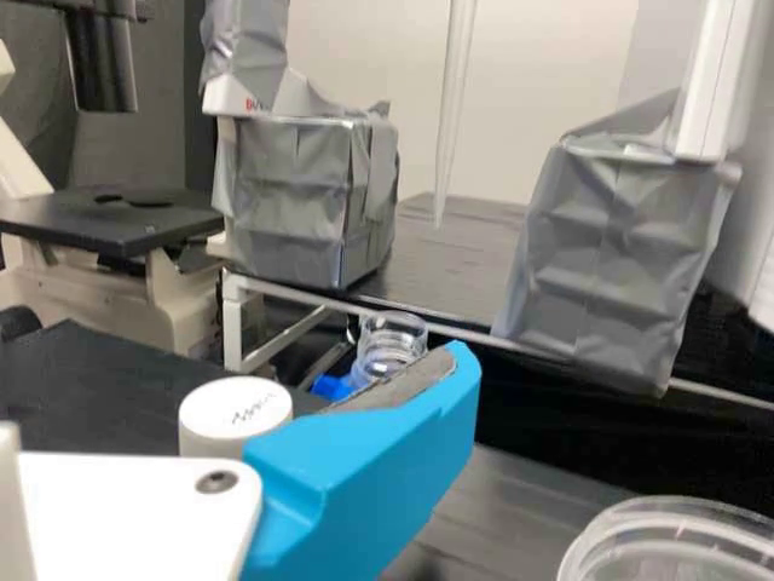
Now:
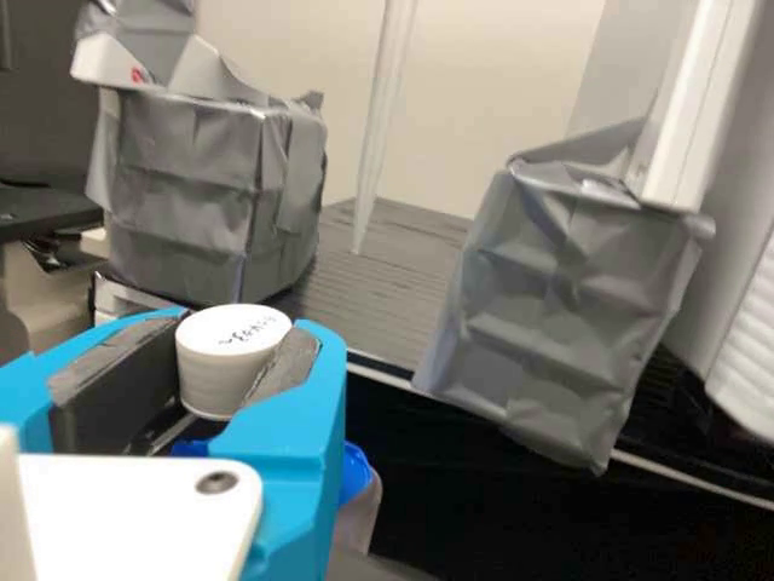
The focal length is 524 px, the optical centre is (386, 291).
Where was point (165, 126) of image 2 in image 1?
[274, 143]
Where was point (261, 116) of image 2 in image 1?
[350, 126]
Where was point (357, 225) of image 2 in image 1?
[437, 204]
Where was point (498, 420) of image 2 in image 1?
[568, 357]
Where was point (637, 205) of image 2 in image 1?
[672, 160]
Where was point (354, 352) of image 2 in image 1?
[437, 315]
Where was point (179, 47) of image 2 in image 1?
[278, 78]
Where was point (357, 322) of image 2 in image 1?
[437, 293]
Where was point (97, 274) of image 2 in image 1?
[223, 269]
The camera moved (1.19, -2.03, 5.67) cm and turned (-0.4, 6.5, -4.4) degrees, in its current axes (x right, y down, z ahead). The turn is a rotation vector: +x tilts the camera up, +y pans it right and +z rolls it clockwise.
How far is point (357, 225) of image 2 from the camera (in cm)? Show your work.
Same point in image 1: (437, 204)
Lens distortion: small
Without the rotation = (437, 204) rotated by (0.4, -6.5, 4.4) degrees = (384, 203)
Disparity in x = 384 - 357 = 27 px
Pixels from centre = 384 - 386 = -2 px
Depth = (focal length * move right - pixels from centre * move ahead) / disparity = (524 * 1.19 - (-2) * 5.67) / 27 = (623.56 - (-11.34)) / 27 = 634.9 / 27 = 23.5 cm
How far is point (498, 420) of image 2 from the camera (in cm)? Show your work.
Same point in image 1: (568, 357)
Lens distortion: small
Without the rotation = (568, 357) rotated by (0.4, -6.5, 4.4) degrees = (498, 362)
Disparity in y = 362 - 420 = -58 px
Pixels from centre = 362 - 291 = 71 px
Depth = (focal length * move down - pixels from centre * move ahead) / disparity = (524 * (-2.03) - 71 * 5.67) / (-58) = (-1063.72 - 402.57) / (-58) = -1466.29 / (-58) = 25.3 cm
